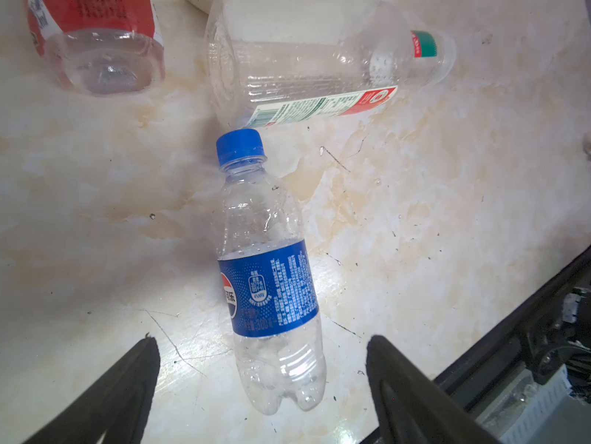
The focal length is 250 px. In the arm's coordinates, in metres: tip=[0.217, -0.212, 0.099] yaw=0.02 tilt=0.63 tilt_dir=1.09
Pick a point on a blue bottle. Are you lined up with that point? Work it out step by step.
Blue bottle: pixel (268, 292)
Where the gripper would land if it went straight down: (230, 314)
Error right in the image ≈ 0.017 m
Error up in the image ≈ 0.014 m
Image right, in the arm's axes = (cos(yaw), sin(yaw)) = (cos(0.02), sin(0.02)) = (1.000, 0.020)
Image up, in the arm's axes = (-sin(yaw), cos(yaw)) = (-0.020, 1.000)
Move = error right × image right + error up × image up = 0.017 × (1.000, 0.020) + 0.014 × (-0.020, 1.000) = (0.017, 0.014) m
Goal = tip + move = (0.217, -0.212) + (0.017, 0.014) = (0.234, -0.198) m
Distance to move = √(0.017² + 0.014²) = 0.022 m
Lined up (within 0.02 m)? 0.022 ≥ 0.02, so no
